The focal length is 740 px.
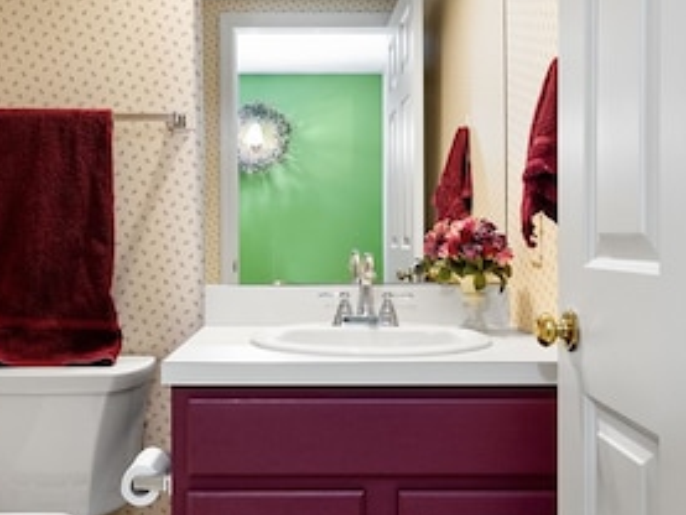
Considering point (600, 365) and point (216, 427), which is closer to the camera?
point (600, 365)

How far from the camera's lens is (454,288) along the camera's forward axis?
1942mm

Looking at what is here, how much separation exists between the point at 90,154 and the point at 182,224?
0.96 ft

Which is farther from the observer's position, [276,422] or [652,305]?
[276,422]

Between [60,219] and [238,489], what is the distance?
83 cm

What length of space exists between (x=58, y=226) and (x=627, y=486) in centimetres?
140

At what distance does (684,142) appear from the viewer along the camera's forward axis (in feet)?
2.31

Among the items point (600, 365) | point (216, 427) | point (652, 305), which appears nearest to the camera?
point (652, 305)

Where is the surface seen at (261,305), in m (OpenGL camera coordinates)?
(-0.22, -0.12, -1.93)

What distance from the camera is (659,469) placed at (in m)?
0.78

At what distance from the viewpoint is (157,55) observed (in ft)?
6.22

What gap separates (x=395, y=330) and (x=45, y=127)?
38.6 inches

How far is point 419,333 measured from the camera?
5.68ft

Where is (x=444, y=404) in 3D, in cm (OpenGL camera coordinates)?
(18, -26, -134)

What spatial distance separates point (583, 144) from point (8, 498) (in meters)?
1.51

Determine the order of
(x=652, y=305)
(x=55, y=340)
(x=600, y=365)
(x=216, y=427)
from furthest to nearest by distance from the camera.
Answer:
(x=55, y=340), (x=216, y=427), (x=600, y=365), (x=652, y=305)

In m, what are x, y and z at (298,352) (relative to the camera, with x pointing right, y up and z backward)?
(-0.09, -0.18, -1.40)

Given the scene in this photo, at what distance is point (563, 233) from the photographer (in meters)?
1.05

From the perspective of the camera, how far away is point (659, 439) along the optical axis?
0.78m

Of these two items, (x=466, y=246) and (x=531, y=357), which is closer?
(x=531, y=357)

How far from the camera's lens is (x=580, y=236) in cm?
99

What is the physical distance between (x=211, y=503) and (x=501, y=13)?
132 centimetres

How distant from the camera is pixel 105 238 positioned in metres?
1.78
